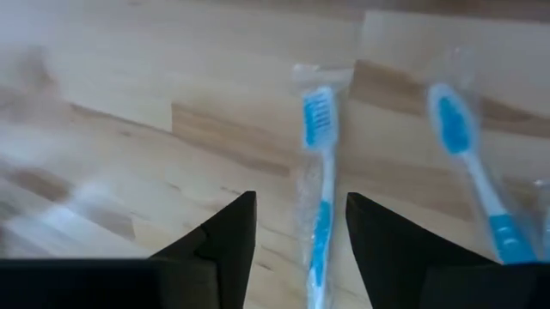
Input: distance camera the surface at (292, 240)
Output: 19 cm
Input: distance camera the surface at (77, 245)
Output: 33 cm
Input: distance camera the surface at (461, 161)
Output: 13 cm
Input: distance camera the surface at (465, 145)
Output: 12 cm
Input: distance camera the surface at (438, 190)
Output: 14 cm
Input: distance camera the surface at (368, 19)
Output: 13 cm
